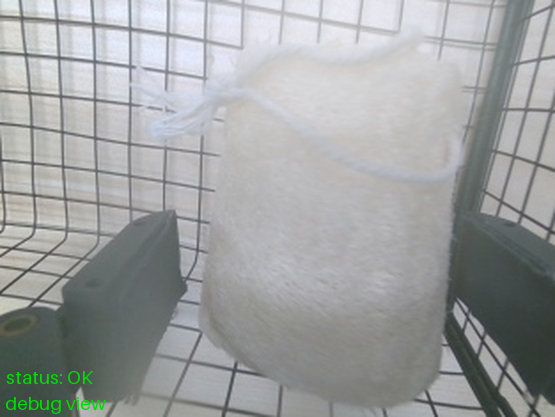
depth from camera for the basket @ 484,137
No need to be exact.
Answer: About 13 centimetres.
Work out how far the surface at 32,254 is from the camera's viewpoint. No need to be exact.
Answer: About 16 centimetres.
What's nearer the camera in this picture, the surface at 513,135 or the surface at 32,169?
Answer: The surface at 513,135.
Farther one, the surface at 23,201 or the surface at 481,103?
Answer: The surface at 23,201.
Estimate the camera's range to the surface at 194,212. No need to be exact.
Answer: About 15 centimetres.
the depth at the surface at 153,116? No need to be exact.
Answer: About 14 centimetres.
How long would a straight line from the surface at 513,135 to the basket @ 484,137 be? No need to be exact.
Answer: About 1 centimetre.
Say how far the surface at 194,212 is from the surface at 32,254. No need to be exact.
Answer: About 7 centimetres.
